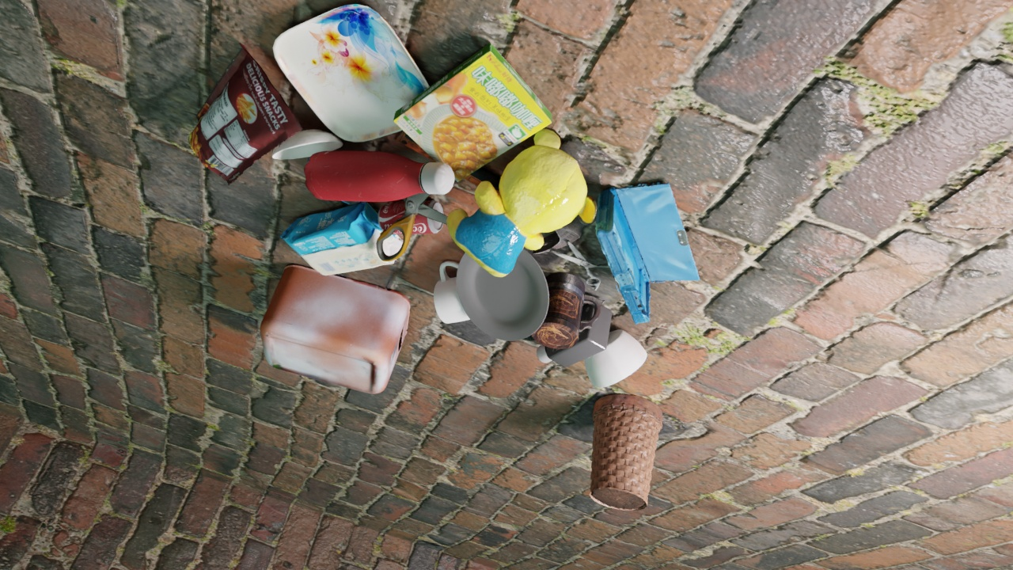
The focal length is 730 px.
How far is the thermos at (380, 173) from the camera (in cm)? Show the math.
Opposite edges: (304, 174), (454, 179)
Physical span across the line of sight ≈ 21.6 cm
Apparent span = √((454 − 304)² + (179 − 174)²) = 150 px
Depth = focal length × physical span / apparent span = 730 × 21.6 / 150 = 105.1 cm
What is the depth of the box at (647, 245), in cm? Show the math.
Opposite edges: (605, 190), (648, 320)
Physical span across the line of sight ≈ 20.9 cm
Apparent span = √((648 − 605)² + (320 − 190)²) = 137 px
Depth = focal length × physical span / apparent span = 730 × 20.9 / 137 = 111.4 cm
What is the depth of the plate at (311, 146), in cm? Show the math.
Opposite edges: (271, 157), (339, 139)
Physical span across the line of sight ≈ 10.4 cm
Apparent span = √((339 − 271)² + (157 − 139)²) = 70 px
Depth = focal length × physical span / apparent span = 730 × 10.4 / 70 = 108.5 cm
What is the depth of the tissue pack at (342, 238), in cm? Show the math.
Opposite edges: (299, 255), (401, 231)
Physical span across the line of sight ≈ 18.2 cm
Apparent span = √((401 − 299)² + (255 − 231)²) = 105 px
Depth = focal length × physical span / apparent span = 730 × 18.2 / 105 = 126.5 cm
